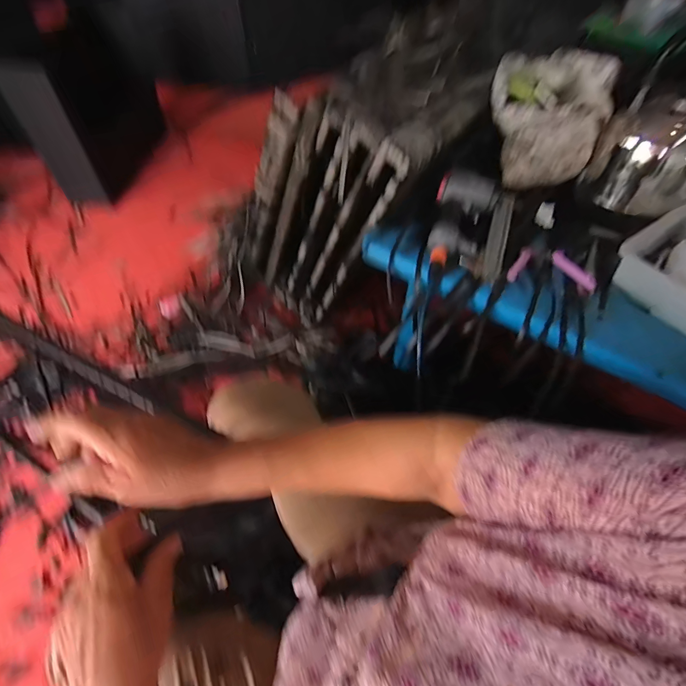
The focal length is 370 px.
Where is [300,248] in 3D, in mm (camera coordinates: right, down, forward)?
(-118, -265, 1025)

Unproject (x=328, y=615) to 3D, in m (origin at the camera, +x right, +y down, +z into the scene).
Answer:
(-0.014, 0.266, 0.358)

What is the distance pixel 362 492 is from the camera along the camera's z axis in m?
0.352

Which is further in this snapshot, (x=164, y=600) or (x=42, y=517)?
(x=42, y=517)

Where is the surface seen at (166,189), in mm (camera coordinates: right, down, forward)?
(-788, -683, 1633)

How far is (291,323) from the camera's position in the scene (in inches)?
48.15

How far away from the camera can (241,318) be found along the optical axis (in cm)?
119.0

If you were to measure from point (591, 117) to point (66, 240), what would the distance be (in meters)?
1.726

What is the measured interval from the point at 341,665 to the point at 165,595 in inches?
6.20

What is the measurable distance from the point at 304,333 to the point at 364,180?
0.588 meters

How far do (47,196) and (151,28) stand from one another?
3.136 feet

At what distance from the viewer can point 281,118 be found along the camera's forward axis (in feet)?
2.502

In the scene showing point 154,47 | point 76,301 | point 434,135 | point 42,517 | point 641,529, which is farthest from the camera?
point 154,47

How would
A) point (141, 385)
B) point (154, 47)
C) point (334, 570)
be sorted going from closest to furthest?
point (334, 570) → point (141, 385) → point (154, 47)

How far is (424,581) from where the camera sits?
0.882 feet

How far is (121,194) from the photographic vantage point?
63.68 inches

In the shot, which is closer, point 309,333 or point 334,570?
point 334,570

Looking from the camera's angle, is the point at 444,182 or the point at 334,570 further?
the point at 444,182

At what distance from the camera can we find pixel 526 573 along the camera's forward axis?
0.711 ft

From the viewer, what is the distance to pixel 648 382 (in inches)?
21.84

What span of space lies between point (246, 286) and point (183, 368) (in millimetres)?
321

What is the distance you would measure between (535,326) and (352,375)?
1.641 ft

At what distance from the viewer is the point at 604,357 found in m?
0.575
